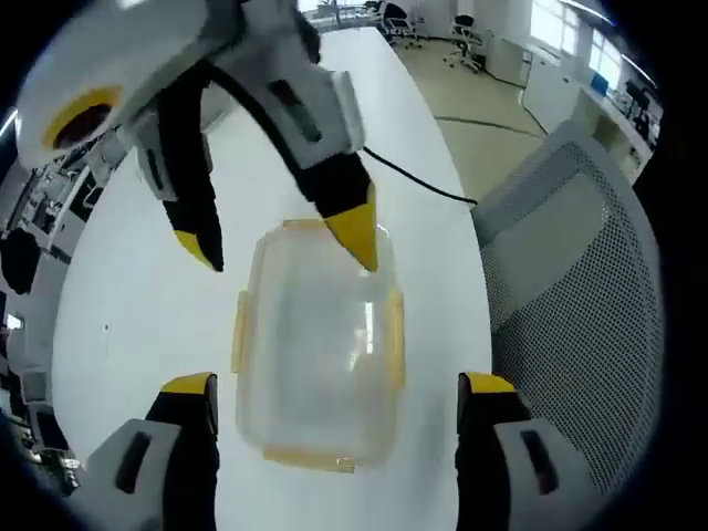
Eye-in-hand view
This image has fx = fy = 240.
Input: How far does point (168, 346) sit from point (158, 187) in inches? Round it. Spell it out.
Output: Nine inches
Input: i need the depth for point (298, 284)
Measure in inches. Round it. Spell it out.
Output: Ten inches
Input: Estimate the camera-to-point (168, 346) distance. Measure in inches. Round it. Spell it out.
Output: Nine inches
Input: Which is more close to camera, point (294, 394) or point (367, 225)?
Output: Point (367, 225)
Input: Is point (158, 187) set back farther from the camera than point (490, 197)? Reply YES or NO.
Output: NO
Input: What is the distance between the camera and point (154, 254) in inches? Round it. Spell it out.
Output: Twelve inches
